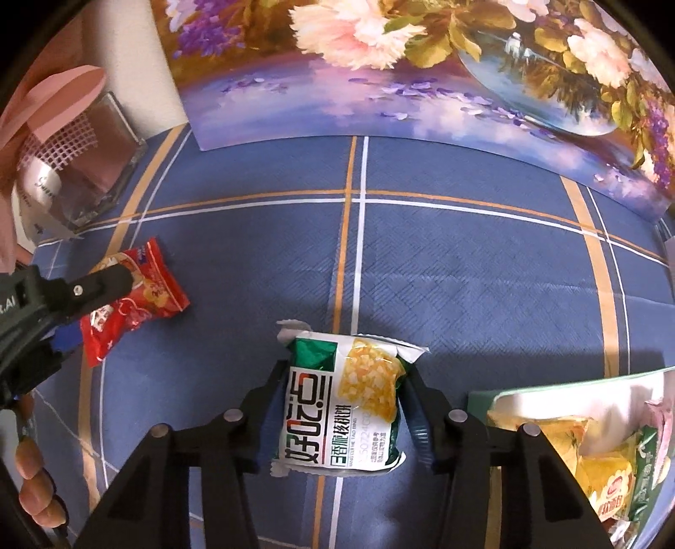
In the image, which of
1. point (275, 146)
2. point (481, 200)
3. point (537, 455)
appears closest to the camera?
point (537, 455)

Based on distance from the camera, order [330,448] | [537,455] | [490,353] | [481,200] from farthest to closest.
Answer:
1. [481,200]
2. [490,353]
3. [330,448]
4. [537,455]

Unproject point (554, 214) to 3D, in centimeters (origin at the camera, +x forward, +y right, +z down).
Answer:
(15.0, 17.2, -6.7)

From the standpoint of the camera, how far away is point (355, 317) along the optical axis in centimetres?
13.9

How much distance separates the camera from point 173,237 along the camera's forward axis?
0.169 metres

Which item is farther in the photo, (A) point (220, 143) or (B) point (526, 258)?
(A) point (220, 143)

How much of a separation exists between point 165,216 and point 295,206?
12.2 cm

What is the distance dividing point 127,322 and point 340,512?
0.170 meters

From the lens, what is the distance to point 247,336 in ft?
0.459

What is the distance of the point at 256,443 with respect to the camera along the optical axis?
65 millimetres

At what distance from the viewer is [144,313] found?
0.416 feet

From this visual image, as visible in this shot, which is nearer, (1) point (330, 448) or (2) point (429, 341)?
(1) point (330, 448)

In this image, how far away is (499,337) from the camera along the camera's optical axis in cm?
12.8

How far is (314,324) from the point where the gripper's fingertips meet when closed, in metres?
0.029

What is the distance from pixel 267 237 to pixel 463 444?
0.153 m

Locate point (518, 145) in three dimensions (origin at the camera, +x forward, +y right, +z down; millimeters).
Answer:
(155, 151, -129)

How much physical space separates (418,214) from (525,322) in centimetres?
9.6

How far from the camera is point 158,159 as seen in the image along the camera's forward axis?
21.1 centimetres

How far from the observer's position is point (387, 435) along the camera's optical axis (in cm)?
9.3

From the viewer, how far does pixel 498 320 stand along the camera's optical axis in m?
0.131

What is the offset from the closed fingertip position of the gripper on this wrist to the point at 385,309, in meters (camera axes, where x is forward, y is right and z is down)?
(0.010, 0.022, -0.029)

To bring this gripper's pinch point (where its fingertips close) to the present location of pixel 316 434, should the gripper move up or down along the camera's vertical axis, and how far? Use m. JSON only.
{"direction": "down", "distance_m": 0.018}

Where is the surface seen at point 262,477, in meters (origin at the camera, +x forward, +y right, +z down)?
(0.115, -0.045, 0.101)

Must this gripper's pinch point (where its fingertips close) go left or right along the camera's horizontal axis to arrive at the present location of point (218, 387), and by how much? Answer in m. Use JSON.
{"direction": "left", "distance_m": 0.073}

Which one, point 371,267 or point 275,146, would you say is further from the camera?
point 275,146

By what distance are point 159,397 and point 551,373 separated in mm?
252

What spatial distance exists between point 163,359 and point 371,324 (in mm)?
137
